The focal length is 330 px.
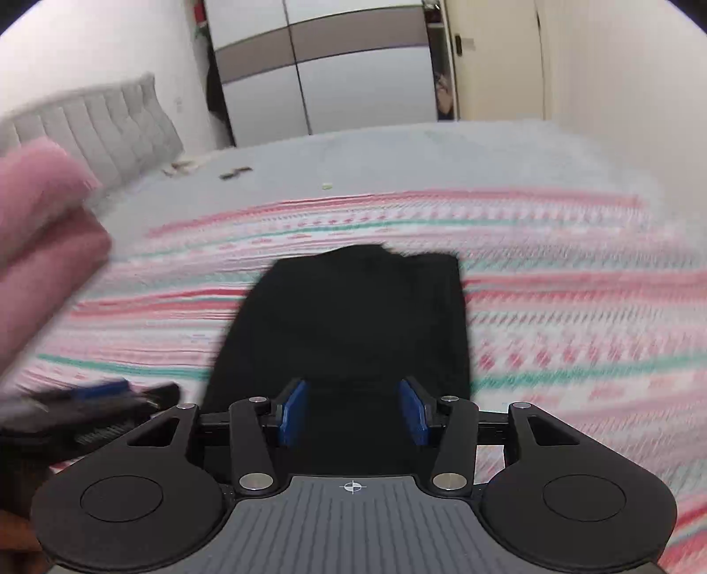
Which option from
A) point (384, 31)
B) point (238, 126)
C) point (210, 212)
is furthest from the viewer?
point (238, 126)

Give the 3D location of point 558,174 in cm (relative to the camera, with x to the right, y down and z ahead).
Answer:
(42.6, -27.0, 55.1)

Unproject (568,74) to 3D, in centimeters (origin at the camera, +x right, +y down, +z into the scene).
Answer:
(139.5, -149.6, 140.3)

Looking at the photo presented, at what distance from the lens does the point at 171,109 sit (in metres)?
1.50

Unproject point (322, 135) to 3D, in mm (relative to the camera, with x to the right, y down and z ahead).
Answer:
(-138, -706, 1250)

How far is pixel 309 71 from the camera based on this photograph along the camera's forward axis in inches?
64.93

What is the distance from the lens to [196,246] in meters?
0.54

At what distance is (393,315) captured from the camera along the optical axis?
0.28 metres

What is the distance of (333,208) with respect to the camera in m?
0.56

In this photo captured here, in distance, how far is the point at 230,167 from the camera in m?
1.08

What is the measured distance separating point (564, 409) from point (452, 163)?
2.037 feet

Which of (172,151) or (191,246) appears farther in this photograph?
(172,151)

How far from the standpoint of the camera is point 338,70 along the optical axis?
1618 millimetres

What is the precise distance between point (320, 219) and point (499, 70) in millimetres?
2143

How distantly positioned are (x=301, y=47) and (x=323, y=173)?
59.76 inches

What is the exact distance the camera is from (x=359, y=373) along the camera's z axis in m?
0.24

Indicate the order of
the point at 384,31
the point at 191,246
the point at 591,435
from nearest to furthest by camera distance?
the point at 591,435 → the point at 191,246 → the point at 384,31

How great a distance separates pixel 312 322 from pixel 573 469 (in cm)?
25.3

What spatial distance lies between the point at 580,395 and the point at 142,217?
1088 millimetres

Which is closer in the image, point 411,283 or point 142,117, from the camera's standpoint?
point 411,283

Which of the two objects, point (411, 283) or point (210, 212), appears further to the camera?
point (210, 212)

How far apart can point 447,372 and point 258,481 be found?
191 millimetres

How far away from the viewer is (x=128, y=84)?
3.483ft
